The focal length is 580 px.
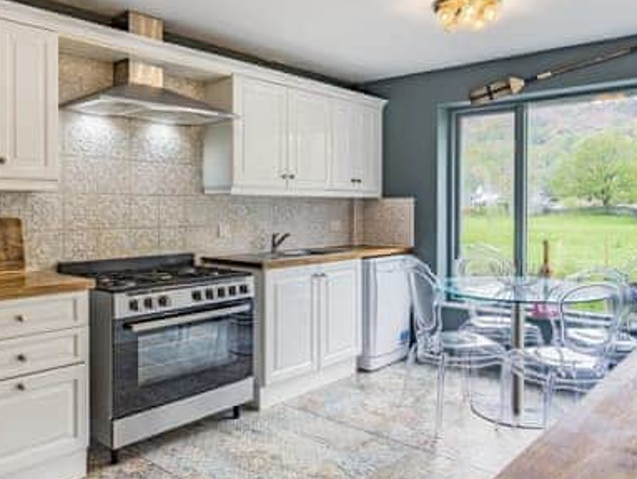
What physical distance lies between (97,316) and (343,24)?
7.33 ft

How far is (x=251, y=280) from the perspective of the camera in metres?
3.56

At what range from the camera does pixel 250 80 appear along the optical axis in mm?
3912

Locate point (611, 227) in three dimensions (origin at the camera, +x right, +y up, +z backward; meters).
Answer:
(2.10, 0.09, -4.17)

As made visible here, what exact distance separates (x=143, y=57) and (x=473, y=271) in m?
2.89

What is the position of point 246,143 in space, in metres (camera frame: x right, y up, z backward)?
(-0.48, 0.64, -3.90)

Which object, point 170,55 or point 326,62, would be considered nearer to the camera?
point 170,55

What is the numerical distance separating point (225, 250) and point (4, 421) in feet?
6.45

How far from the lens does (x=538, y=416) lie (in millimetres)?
3546

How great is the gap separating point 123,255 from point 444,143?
2.76 m

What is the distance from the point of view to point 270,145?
13.3 ft

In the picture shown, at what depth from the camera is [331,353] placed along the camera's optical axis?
4189mm

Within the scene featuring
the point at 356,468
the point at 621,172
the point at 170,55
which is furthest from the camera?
the point at 621,172

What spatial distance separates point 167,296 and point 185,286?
0.46ft

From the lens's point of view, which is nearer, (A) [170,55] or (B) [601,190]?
(A) [170,55]

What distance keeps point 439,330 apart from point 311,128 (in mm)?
1759

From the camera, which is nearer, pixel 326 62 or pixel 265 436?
pixel 265 436

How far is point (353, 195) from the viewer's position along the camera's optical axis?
4.86m

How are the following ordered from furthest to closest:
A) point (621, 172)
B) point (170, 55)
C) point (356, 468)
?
1. point (621, 172)
2. point (170, 55)
3. point (356, 468)

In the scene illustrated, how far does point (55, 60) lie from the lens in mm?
2964

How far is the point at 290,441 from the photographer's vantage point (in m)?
3.22

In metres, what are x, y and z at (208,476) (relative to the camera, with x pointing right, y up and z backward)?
(-0.52, -1.13, -2.81)

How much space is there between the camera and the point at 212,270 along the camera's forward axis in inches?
143
